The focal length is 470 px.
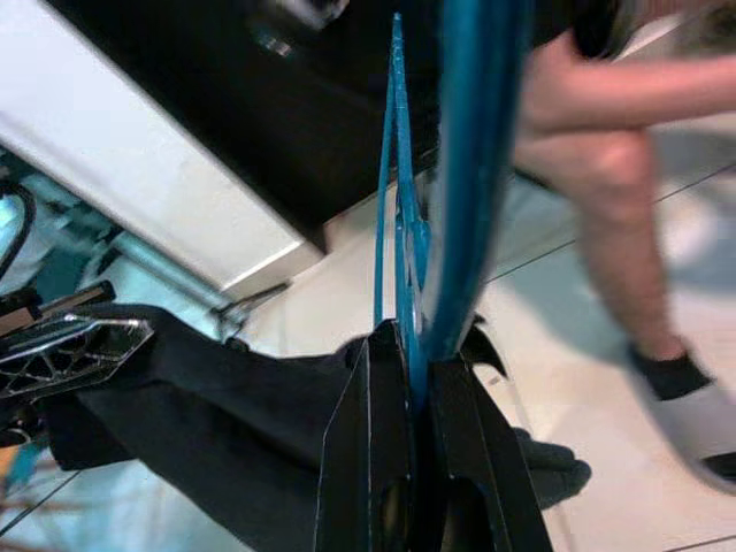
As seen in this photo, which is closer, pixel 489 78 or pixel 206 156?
pixel 489 78

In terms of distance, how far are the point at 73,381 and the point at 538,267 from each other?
3.003 ft

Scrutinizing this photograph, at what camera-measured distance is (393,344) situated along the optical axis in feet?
0.284

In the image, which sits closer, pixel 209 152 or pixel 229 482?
pixel 229 482

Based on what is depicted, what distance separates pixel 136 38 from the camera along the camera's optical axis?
0.929 metres

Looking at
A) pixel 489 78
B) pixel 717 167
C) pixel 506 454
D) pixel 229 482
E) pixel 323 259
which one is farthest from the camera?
pixel 323 259

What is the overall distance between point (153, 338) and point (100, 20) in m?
0.966

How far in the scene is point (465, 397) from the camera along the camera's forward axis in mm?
75

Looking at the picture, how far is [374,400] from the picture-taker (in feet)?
0.246

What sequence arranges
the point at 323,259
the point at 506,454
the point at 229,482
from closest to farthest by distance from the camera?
the point at 506,454, the point at 229,482, the point at 323,259

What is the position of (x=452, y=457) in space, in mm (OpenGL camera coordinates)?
(12, -27, -66)

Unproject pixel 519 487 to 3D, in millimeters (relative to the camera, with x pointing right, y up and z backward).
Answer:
(22, -31, -66)

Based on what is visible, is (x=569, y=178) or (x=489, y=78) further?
(x=569, y=178)

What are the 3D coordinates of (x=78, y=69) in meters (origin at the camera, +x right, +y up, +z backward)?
(-0.576, 0.397, -0.930)

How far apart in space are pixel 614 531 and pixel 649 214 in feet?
1.568

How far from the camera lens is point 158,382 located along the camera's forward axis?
0.192 metres

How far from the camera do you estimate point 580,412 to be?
788 mm

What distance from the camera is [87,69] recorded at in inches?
36.60

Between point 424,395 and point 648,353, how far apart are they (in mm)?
697

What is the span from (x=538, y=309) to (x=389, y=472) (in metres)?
0.918

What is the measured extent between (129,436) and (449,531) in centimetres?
17.4

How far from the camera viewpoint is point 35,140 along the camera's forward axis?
1017 mm

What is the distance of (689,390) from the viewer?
0.640 meters
